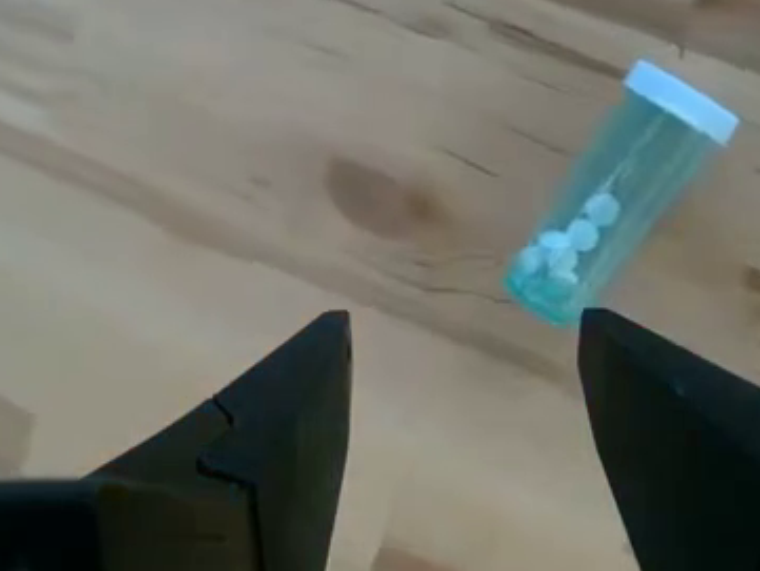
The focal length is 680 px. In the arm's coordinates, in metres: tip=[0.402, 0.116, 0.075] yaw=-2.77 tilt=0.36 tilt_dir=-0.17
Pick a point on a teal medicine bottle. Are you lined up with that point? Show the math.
Teal medicine bottle: at (613, 203)
Going straight down, the gripper lands at: (537, 245)
Offset right in the image ≈ 0.018 m
Offset up in the image ≈ 0.011 m
Image right, in the arm's axes = (cos(yaw), sin(yaw)) = (cos(-2.77), sin(-2.77)) = (-0.932, -0.363)
Image up, in the arm's axes = (-sin(yaw), cos(yaw)) = (0.363, -0.932)
Move = offset right · image right + offset up · image up = 0.018 · (-0.932, -0.363) + 0.011 · (0.363, -0.932) = (-0.013, -0.017) m
Target = tip + move = (0.402, 0.116) + (-0.013, -0.017) = (0.389, 0.099) m
Distance to move = √((-0.013)² + (-0.017)²) = 0.021 m
Lined up (within 0.02 m)? 0.021 ≥ 0.02, so no
